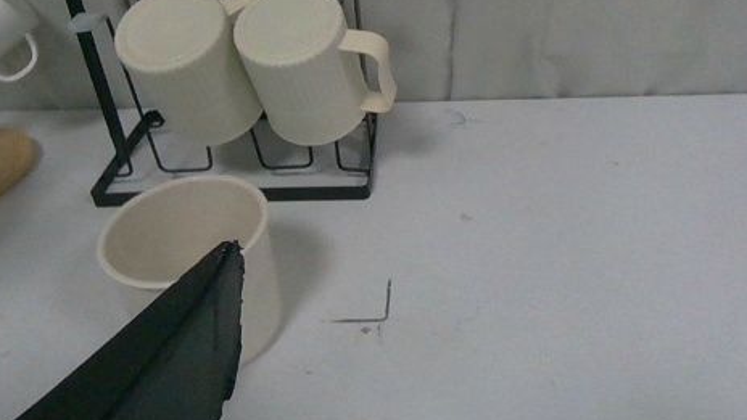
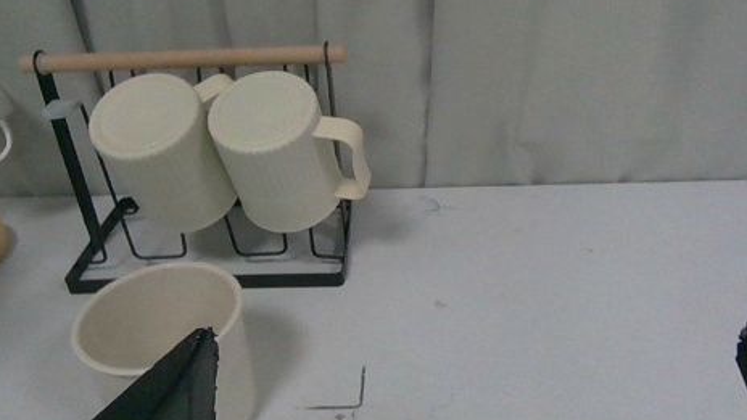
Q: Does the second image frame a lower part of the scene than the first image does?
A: No
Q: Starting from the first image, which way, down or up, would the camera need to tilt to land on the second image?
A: Up
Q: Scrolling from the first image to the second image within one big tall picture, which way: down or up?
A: Up
